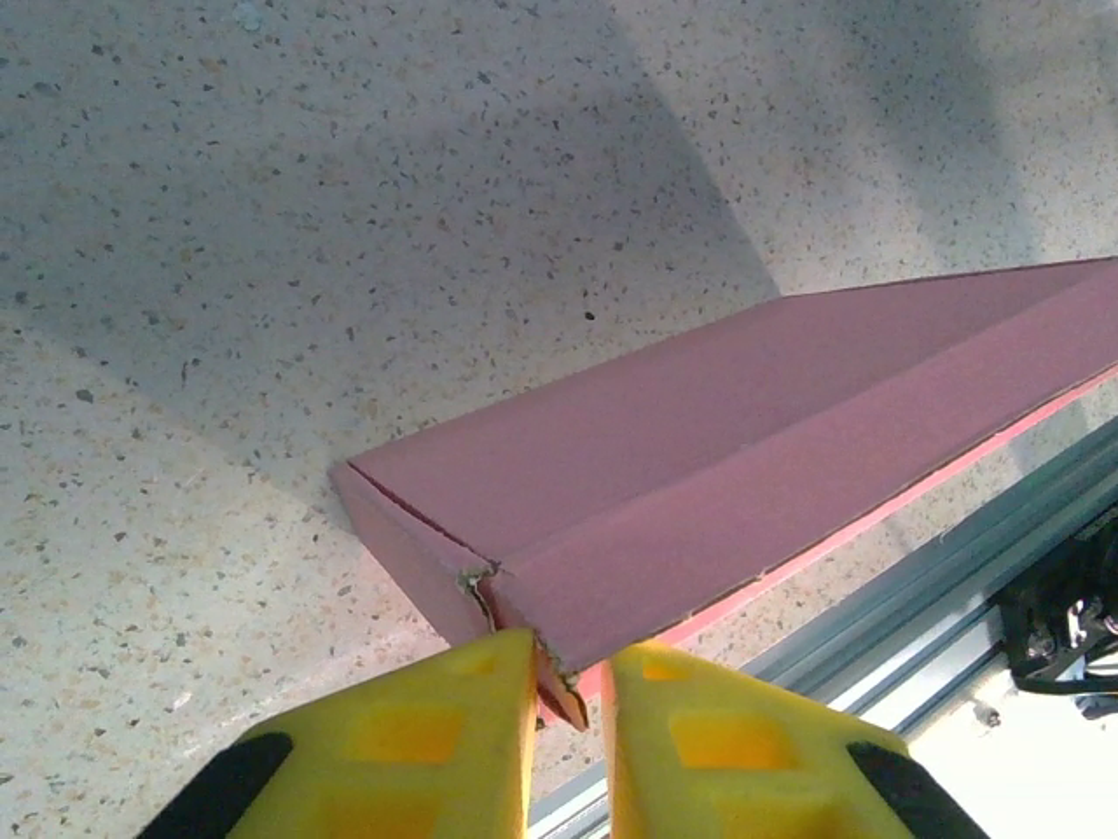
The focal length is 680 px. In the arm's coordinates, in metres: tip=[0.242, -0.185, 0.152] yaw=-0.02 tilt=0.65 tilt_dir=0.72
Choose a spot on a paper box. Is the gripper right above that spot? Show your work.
Paper box: at (584, 511)
Going straight down, the gripper lands at: (564, 665)
Error right in the image ≈ 0.018 m
Error up in the image ≈ 0.016 m
Image right, in the arm's axes = (cos(yaw), sin(yaw)) = (cos(-0.02), sin(-0.02)) = (1.000, -0.020)
Image up, in the arm's axes = (-sin(yaw), cos(yaw)) = (0.020, 1.000)
Move = error right · image right + error up · image up = 0.018 · (1.000, -0.020) + 0.016 · (0.020, 1.000) = (0.018, 0.016) m
New position = tip + move = (0.242, -0.185) + (0.018, 0.016) = (0.260, -0.169) m
Distance to move = √(0.018² + 0.016²) = 0.024 m
Lined up (within 0.02 m)? 0.024 ≥ 0.02, so no
